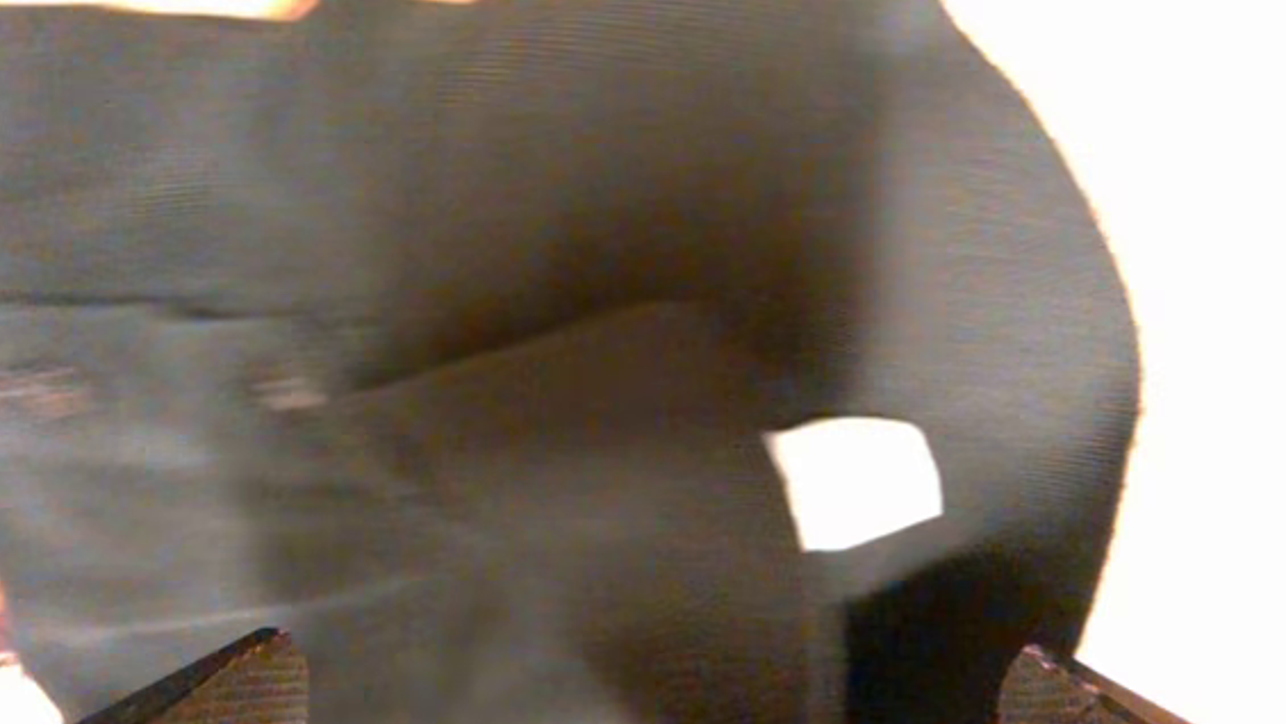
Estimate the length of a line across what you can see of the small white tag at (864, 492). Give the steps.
Physical size ≈ 2.9 cm
Edge pixels: (838, 419), (880, 537)
Apparent size = √((880 − 838)² + (537 − 419)²) = 125 px
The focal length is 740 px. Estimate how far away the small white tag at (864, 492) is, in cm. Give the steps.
Depth = focal length × physical size / apparent size = 740 × 2.9 / 125 = 17.2 cm
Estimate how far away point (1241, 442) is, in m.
0.164
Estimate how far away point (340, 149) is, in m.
0.165
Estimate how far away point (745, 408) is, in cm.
16.3
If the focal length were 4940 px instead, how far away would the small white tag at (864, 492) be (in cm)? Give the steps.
Depth = focal length × physical size / apparent size = 4940 × 2.9 / 125 = 114.6 cm
